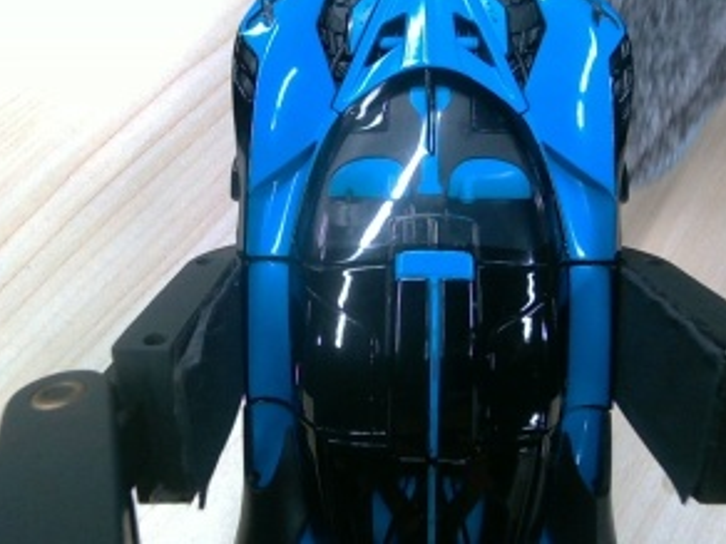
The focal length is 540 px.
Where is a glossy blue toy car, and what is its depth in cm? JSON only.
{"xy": [431, 63], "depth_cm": 8.3}
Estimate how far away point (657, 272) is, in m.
0.08
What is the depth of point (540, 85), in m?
0.08
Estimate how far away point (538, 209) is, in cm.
7.9
